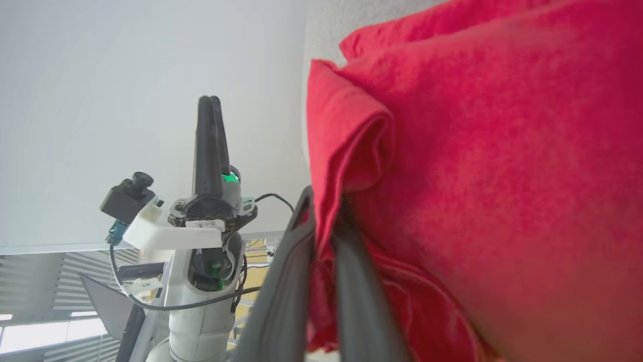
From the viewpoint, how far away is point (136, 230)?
21.6 cm

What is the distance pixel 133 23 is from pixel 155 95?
163mm

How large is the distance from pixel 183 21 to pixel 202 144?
528 mm

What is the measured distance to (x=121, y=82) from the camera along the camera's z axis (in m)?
0.578

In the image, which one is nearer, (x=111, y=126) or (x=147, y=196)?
(x=147, y=196)

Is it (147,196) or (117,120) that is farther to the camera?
(117,120)

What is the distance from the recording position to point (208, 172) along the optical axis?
0.220 meters

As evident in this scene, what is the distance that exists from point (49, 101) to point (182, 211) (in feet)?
2.162

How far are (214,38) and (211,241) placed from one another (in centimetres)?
57.1

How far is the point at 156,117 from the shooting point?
615 mm

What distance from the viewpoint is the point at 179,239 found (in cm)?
21.0

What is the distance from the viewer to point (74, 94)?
566mm

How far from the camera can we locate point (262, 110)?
657 millimetres

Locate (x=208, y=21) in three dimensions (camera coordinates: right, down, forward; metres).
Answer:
(-0.268, -0.377, 0.579)

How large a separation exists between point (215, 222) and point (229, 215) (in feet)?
0.051

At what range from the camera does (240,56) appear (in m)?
0.614

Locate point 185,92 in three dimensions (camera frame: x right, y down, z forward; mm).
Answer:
(-337, -217, 612)

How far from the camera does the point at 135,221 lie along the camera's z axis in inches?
8.63

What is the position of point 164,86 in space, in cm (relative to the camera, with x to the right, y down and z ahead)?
(-38.4, -22.7, 59.9)

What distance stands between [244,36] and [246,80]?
0.337 feet
